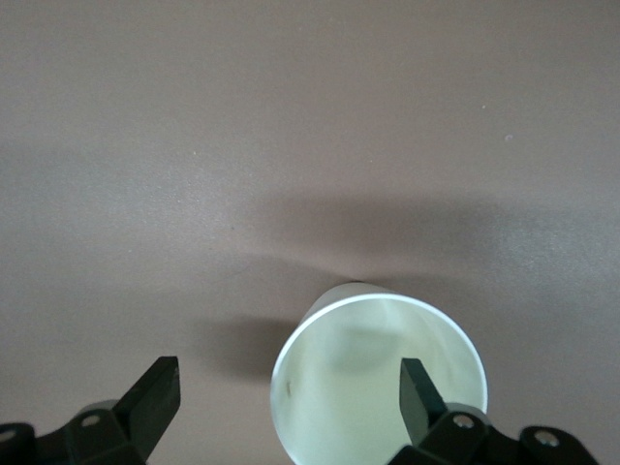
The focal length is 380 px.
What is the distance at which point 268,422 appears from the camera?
21.9 centimetres

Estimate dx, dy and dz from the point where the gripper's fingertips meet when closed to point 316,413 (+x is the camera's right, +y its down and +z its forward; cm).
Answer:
(1.2, 2.0, 0.9)

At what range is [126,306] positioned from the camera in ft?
0.709

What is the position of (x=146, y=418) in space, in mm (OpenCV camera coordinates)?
(-55, 60, 124)

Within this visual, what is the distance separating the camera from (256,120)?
0.210 meters

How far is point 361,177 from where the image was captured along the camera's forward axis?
21.1 centimetres

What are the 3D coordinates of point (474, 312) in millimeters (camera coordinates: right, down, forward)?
(93, 44, 215)

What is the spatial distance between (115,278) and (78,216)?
4.1cm

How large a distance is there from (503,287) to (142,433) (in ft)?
0.630

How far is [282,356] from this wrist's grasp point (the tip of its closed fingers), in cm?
3.5

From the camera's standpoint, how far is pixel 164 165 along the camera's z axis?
212mm

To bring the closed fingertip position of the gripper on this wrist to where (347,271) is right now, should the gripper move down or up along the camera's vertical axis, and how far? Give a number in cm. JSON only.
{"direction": "up", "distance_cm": 4.2}

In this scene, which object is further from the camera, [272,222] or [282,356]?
[272,222]

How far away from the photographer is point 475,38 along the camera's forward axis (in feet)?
0.679

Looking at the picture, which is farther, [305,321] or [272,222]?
[272,222]

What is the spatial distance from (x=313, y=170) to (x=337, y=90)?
1.84 inches

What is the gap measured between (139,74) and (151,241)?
9.4 centimetres

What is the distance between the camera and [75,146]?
0.211 meters

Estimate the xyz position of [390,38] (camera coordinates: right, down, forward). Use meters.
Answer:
(0.043, -0.110, 0.207)

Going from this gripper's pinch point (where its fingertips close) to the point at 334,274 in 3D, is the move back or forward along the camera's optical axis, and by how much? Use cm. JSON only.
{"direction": "forward", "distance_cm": 5.0}

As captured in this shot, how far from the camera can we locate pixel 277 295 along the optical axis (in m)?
0.215

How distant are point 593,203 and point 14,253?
0.333 meters

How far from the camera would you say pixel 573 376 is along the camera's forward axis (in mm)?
216

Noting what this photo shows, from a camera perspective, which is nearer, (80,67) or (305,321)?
(305,321)

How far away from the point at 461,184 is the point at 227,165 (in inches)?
5.22
